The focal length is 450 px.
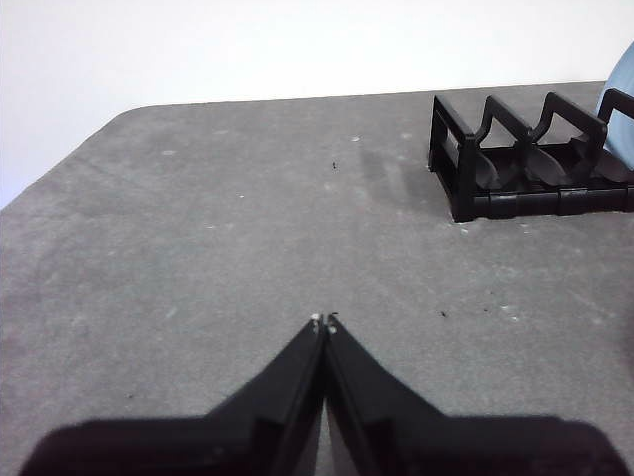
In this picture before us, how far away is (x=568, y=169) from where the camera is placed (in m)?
0.439

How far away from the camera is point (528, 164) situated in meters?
0.436

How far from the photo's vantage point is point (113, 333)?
0.303 meters

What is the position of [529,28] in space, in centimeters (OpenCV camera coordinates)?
(32.8, -32.4, 70.1)

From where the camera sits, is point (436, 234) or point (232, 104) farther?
point (232, 104)

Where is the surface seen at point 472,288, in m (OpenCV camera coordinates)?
(0.110, 0.036, 0.319)

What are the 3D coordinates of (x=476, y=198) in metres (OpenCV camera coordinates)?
(0.136, -0.034, 0.387)

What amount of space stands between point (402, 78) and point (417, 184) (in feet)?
1.136

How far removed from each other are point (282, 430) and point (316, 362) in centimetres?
3.5

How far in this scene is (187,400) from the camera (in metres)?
0.255

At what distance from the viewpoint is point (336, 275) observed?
0.341 metres

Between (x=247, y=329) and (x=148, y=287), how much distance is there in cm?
9.5

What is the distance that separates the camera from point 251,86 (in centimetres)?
73.5

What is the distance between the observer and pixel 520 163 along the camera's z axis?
0.430m

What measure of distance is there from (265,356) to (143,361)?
0.075m

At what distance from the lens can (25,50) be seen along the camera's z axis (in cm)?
70.0

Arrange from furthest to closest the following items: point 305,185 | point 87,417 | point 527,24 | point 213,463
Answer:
point 527,24 > point 305,185 > point 87,417 > point 213,463

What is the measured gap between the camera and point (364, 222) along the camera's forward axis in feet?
1.322

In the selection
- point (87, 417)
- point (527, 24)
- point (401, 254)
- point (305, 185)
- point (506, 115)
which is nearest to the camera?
point (87, 417)

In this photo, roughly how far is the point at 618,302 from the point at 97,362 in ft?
1.104

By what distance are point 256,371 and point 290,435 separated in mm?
198

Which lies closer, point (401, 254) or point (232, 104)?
point (401, 254)

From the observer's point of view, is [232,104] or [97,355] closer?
[97,355]
